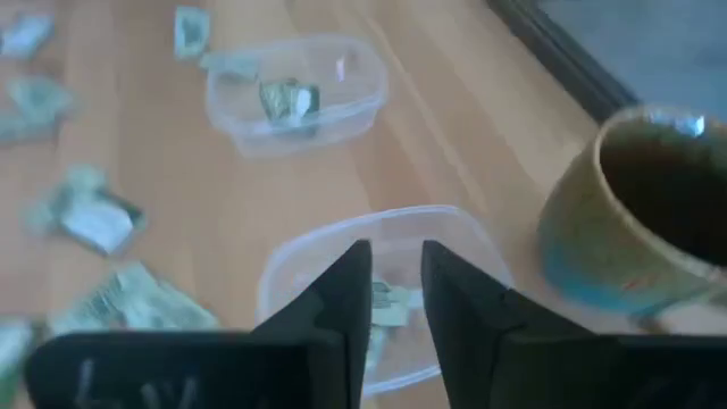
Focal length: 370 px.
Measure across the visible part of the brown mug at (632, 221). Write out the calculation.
Real span ≈ 12.0 cm
Edges: (632, 108), (632, 316)
Span in the image = 316 - 108 = 208 px
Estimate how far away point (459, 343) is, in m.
0.080
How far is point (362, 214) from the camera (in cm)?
29.5
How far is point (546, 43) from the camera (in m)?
0.400
